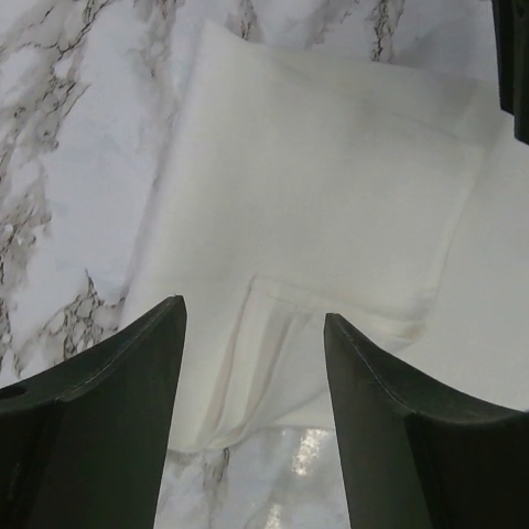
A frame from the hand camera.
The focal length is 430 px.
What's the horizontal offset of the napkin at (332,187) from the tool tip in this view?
Right: 49 millimeters
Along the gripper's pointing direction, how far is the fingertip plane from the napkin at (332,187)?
Approximately 145 millimeters
